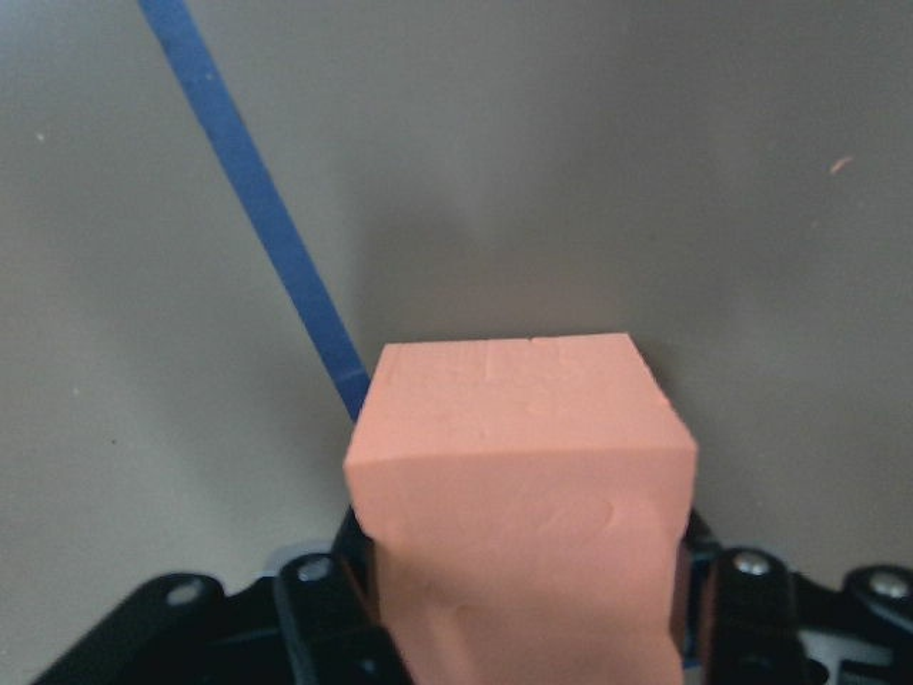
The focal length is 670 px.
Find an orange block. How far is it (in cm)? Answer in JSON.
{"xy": [521, 470], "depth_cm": 12.0}
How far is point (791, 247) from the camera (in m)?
0.161
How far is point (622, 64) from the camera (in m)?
0.149
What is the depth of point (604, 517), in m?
0.122
